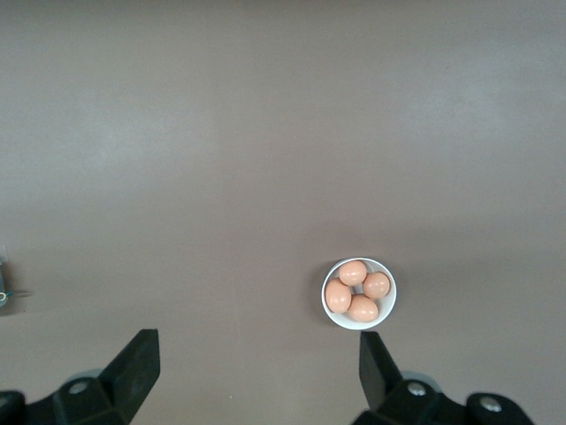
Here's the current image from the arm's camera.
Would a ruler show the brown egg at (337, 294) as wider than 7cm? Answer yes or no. No
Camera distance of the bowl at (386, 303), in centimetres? ~53.7cm
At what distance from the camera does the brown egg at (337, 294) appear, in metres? ~0.530m
